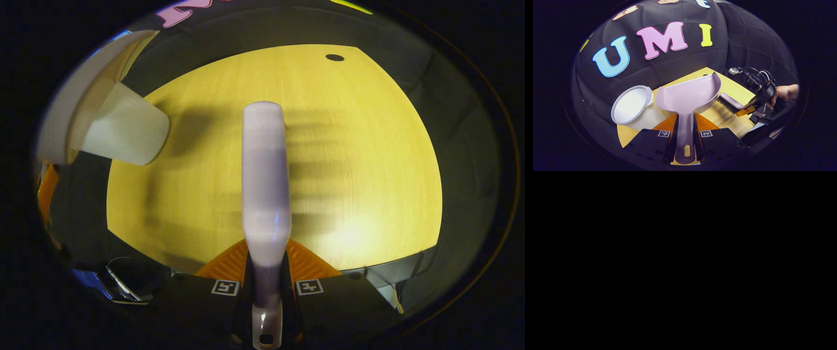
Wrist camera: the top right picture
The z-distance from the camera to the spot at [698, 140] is 6.3 cm.
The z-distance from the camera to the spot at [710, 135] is 6.6 cm.
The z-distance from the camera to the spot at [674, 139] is 7.2 cm.
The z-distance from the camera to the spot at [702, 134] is 6.8 cm.
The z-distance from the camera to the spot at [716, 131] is 7.0 cm.
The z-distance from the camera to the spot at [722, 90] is 49.9 cm.
